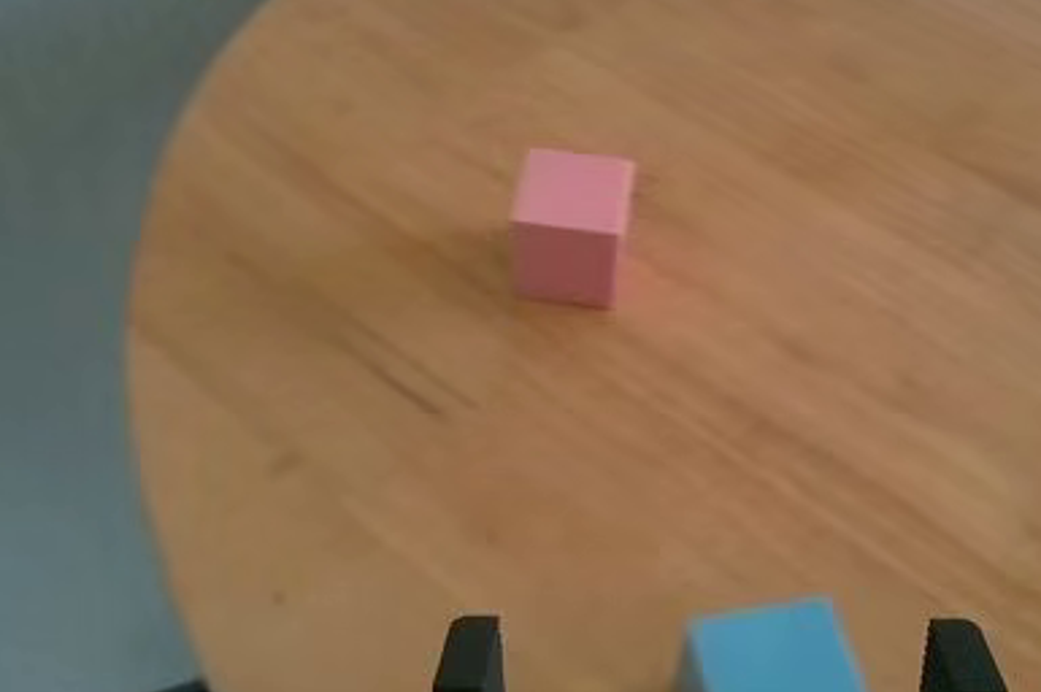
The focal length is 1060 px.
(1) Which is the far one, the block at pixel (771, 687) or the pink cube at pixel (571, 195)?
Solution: the pink cube
